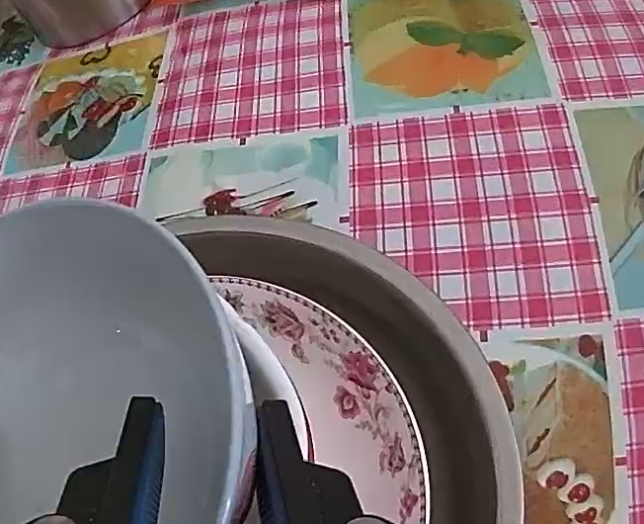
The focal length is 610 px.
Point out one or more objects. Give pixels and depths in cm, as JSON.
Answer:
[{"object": "round metal basin", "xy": [463, 351], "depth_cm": 20.3}, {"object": "pink floral plate", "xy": [364, 430], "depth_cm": 21.5}]

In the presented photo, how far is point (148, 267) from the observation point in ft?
0.407

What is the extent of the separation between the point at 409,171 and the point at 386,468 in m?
0.161

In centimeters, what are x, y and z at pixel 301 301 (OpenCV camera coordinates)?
(-0.7, 1.4, 22.6)

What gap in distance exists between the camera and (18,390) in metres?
0.140

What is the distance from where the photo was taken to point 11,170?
383 mm

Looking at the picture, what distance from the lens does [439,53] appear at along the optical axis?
341mm

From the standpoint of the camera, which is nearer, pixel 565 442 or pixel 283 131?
pixel 565 442

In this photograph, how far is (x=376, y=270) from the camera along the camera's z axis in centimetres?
22.5

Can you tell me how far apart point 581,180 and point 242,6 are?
0.263 m

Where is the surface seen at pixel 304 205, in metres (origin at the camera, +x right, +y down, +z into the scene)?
(-0.009, -0.029, 0.316)

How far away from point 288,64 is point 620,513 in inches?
12.03

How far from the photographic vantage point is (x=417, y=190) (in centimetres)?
30.5

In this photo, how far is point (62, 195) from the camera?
0.362 meters

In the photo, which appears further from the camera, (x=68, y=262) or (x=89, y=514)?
(x=68, y=262)

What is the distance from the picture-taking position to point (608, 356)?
246mm

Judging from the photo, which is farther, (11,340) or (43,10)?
(43,10)
